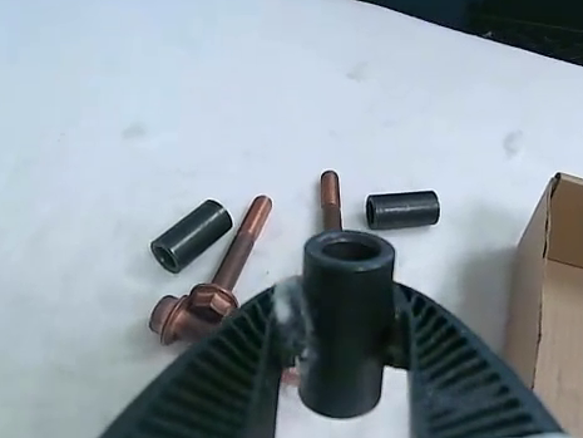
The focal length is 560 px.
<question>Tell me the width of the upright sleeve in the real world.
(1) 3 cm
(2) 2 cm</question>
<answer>(2) 2 cm</answer>
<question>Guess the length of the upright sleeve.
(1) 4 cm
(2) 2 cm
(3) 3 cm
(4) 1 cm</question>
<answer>(1) 4 cm</answer>
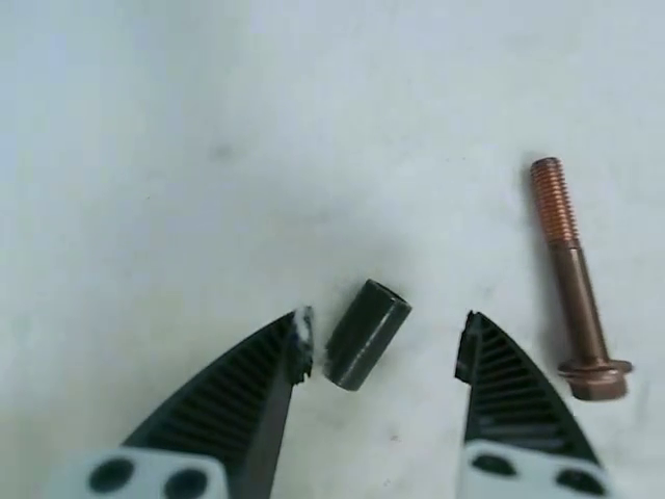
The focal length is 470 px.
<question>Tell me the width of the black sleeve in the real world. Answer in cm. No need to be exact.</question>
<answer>2 cm.</answer>
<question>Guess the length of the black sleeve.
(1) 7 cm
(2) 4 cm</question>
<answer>(2) 4 cm</answer>
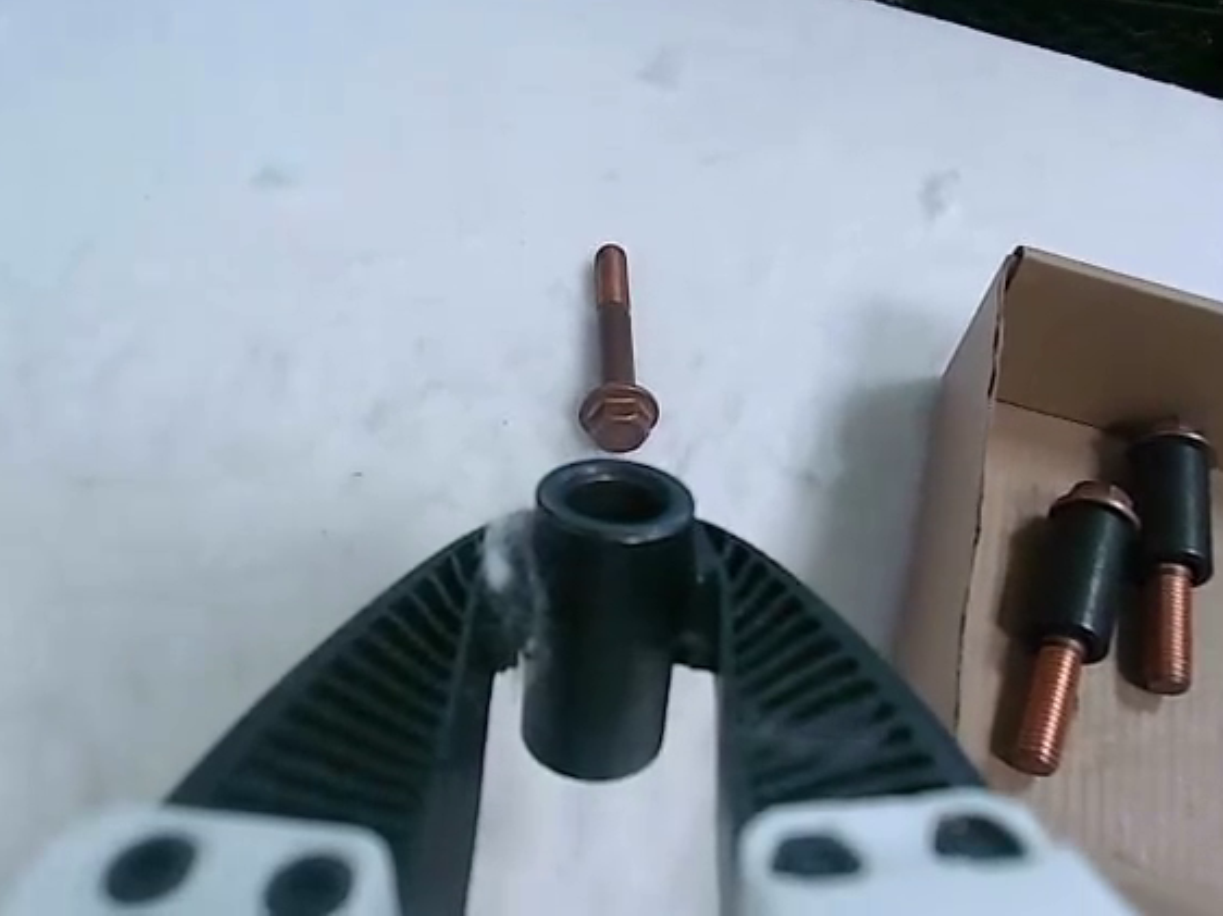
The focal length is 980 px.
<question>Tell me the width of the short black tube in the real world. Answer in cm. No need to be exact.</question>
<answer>2 cm.</answer>
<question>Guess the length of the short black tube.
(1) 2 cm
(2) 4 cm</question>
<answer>(2) 4 cm</answer>
